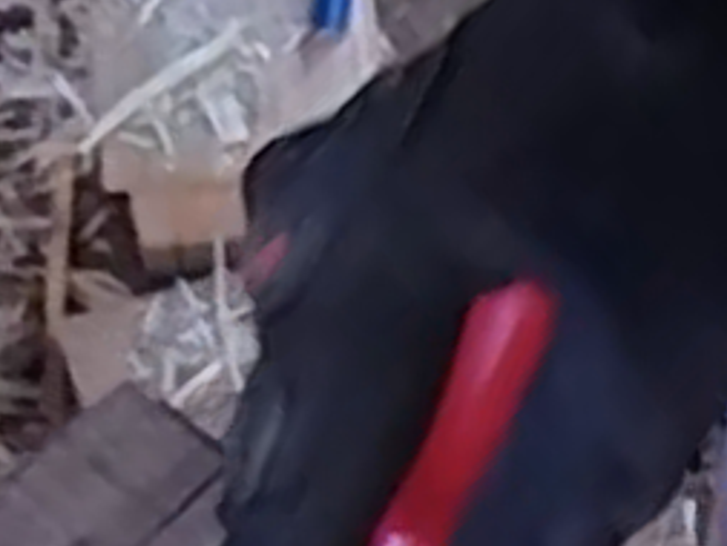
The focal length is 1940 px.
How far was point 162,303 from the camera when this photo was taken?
1.272 metres

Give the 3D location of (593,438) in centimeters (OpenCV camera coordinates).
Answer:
(3.7, 2.6, 31.0)

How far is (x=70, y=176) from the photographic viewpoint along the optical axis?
1.377 meters

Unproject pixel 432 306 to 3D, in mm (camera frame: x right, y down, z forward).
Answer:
(11, 5, 315)

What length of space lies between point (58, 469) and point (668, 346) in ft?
0.892

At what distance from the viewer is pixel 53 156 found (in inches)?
54.65

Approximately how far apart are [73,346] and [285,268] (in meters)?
0.968

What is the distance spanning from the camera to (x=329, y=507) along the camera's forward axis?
31.5cm

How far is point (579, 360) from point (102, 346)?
38.70 inches

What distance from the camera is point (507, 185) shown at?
1.021ft

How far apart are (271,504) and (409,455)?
2.6cm

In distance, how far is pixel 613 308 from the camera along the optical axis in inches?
12.23

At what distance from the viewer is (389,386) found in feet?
1.037

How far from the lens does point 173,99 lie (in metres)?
1.240

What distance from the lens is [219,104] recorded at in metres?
1.248

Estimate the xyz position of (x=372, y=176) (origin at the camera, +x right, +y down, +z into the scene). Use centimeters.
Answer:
(0.1, -1.6, 31.3)

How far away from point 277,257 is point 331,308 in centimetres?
1.3

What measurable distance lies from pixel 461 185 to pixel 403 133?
0.046 feet
